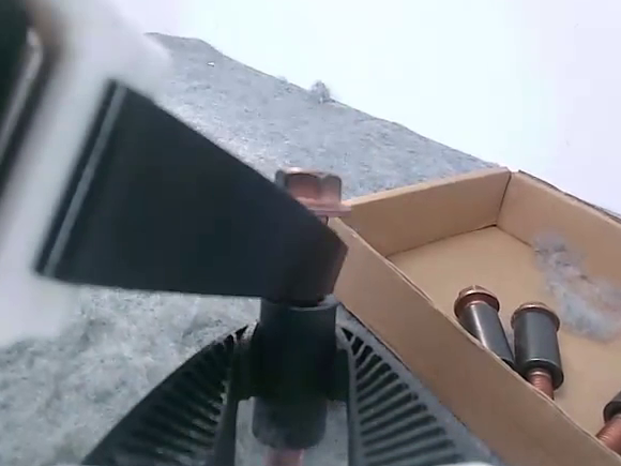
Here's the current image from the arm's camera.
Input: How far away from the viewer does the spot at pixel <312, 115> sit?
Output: Approximately 17.3 inches
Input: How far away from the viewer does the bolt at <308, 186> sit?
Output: Approximately 4.4 inches
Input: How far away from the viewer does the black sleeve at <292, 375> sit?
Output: Approximately 4.3 inches
